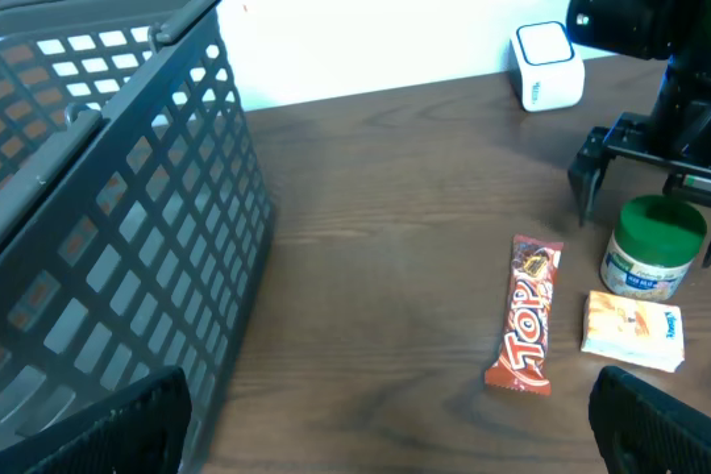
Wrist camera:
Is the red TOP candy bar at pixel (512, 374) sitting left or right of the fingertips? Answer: right
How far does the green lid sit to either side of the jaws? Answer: right 23.3 cm
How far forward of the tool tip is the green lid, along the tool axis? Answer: roughly 25.5 cm
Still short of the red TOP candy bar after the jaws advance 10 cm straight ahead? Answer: yes
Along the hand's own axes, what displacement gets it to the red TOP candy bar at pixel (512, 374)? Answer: right 10.8 cm / down 19.2 cm / forward 20.4 cm
